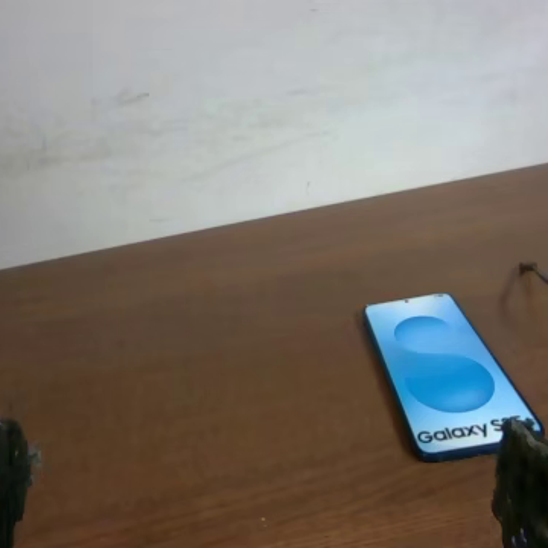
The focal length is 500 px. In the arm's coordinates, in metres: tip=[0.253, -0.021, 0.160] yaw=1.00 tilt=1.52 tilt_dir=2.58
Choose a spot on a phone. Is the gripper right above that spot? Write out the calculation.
Phone: at (458, 396)
Where the gripper would land: below the picture
Error right in the picture ≈ 0.097 m
Error up in the picture ≈ 0.175 m
Picture right, in the arm's axes = (cos(yaw), sin(yaw)) = (cos(1.00), sin(1.00)) = (0.540, 0.841)
Picture up, in the arm's axes = (-sin(yaw), cos(yaw)) = (-0.841, 0.540)
Move = error right × picture right + error up × picture up = 0.097 × (0.540, 0.841) + 0.175 × (-0.841, 0.540) = (-0.095, 0.176) m
New position = tip + move = (0.253, -0.021) + (-0.095, 0.176) = (0.158, 0.155) m
Length of the move = √((-0.095)² + 0.176²) = 0.200 m
Lined up (within 0.02 m)? 0.200 ≥ 0.02, so no
